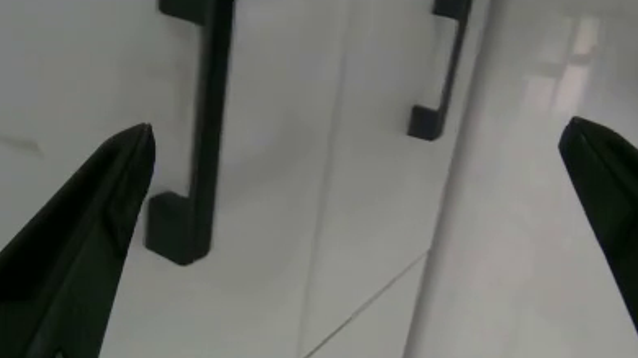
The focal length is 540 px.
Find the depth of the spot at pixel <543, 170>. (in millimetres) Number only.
525
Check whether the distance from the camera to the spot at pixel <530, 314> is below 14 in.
no
